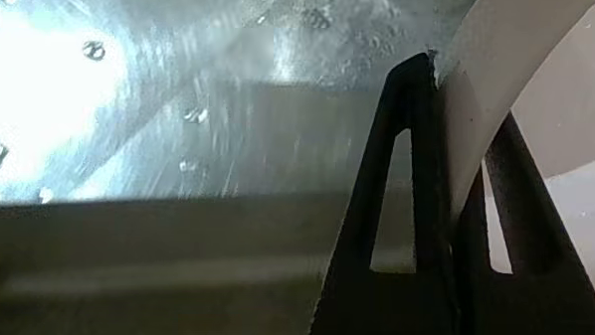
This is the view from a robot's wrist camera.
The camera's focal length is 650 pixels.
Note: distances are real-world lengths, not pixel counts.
From the point at [133, 255] to the point at [122, 91] it is 9.7 cm.
The depth at the point at [122, 91] is 34.0 cm.
The distance from the camera to the point at [177, 154] comes out to 36.2 cm.
The depth at the point at [109, 324] is 35.1 cm.
The depth at the point at [392, 10] is 35.6 cm.
